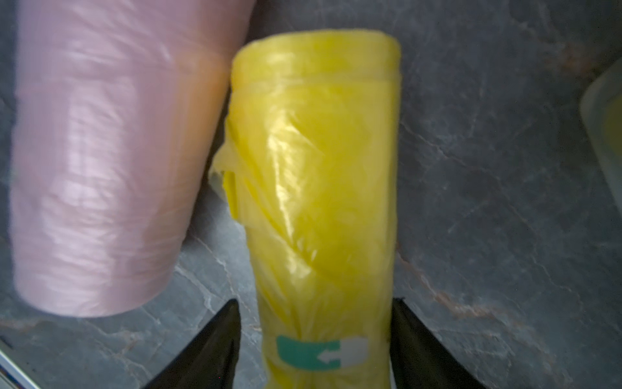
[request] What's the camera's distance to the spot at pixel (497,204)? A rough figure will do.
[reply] 4 in
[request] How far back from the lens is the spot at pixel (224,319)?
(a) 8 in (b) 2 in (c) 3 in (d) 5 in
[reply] c
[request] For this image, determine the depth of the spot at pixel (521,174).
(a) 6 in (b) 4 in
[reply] b
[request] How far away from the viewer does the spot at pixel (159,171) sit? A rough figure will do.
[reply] 3 in
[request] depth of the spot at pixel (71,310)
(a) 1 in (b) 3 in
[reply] b
